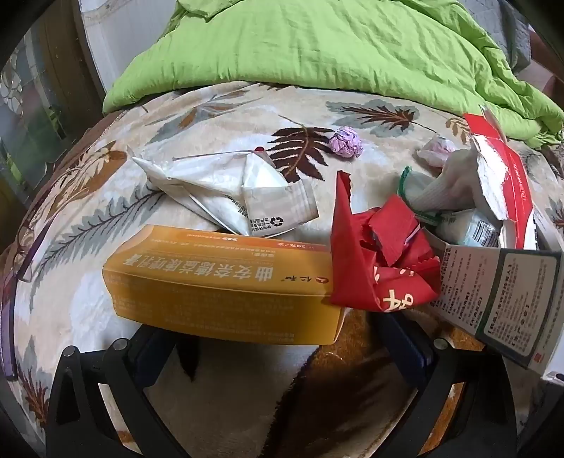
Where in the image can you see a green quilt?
(317, 46)

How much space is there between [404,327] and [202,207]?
126mm

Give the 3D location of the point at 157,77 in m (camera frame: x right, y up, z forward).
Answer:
(-0.250, 0.319, 0.298)

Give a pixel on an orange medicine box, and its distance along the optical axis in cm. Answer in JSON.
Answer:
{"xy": [225, 282], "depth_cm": 6.9}

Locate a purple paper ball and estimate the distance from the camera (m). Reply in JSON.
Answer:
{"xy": [345, 141], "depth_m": 0.162}

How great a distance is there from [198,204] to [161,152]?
0.127 m

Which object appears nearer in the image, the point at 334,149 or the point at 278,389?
the point at 278,389

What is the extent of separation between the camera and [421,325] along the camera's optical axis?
3.57 inches

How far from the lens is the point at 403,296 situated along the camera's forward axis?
0.066 meters

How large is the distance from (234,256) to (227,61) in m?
0.385

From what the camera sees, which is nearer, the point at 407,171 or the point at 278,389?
the point at 278,389

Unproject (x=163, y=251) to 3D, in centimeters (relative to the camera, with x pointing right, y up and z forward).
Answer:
(-5.0, -0.7, 8.3)

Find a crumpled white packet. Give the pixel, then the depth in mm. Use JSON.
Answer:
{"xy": [225, 190], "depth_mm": 113}

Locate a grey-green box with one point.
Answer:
(504, 296)

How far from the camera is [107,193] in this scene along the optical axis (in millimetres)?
179

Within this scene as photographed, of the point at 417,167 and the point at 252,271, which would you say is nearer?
the point at 252,271

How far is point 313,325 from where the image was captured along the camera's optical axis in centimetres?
7.1

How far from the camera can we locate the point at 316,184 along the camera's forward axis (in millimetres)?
157

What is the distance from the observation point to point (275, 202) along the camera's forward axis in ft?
0.330

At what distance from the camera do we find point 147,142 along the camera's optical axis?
8.90 inches

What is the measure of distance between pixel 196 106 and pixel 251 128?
0.472 ft

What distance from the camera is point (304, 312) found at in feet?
0.227

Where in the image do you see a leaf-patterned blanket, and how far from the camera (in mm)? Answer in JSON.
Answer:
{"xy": [219, 116], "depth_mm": 204}
